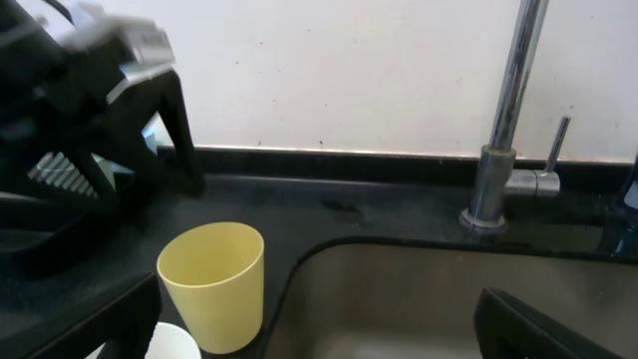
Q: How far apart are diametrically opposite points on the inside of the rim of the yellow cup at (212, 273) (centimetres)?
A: 7.0
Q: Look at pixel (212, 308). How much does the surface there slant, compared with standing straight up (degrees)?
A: 0
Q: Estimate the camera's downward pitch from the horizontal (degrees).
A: 28
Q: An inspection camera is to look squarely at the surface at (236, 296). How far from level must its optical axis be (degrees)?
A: 1
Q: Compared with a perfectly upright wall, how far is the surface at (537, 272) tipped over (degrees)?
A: 32
